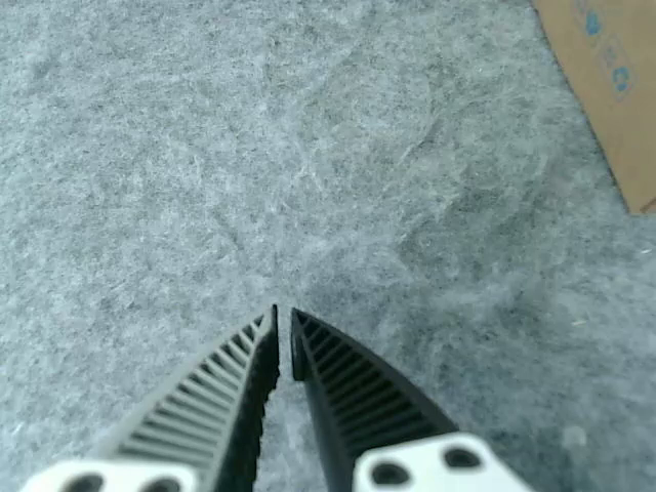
Any idea how far the surface at (333, 27) is from the surface at (446, 154)? No need to be exact.
Somewhere around 8 cm.

Report the depth value at the surface at (564, 384). No need to be exact.
It's roughly 15 cm from the lens.

Along the viewing direction, how far away is the surface at (69, 373)? No need to be exact.
Estimated at 17 cm.

What depth would a depth sensor at the camera report for the surface at (333, 27)? No need to be exact.
Approximately 21 cm.

